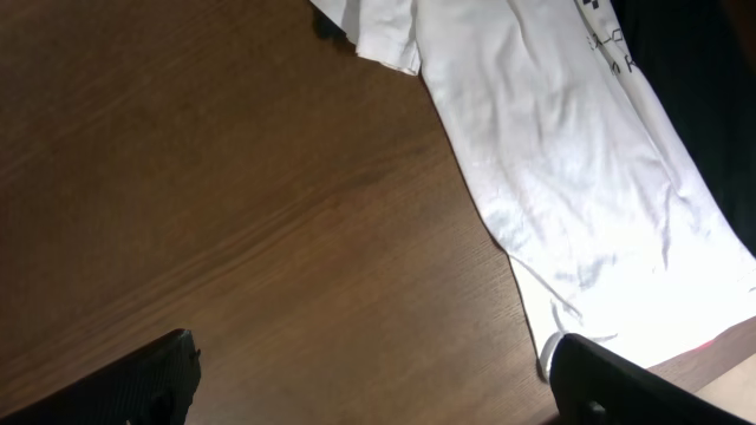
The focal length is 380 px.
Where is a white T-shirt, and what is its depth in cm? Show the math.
Position in the image: (633, 265)
Edges: (473, 196), (649, 85)
Span in the image = √((649 - 473)² + (196 - 85)²) = 208 px
Actual span ≈ 19.6 cm
Distance = focal length × actual span / span in the image = 380 × 19.6 / 208 = 35.8 cm
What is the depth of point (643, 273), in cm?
38.2
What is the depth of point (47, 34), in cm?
32.7
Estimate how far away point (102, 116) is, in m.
0.336
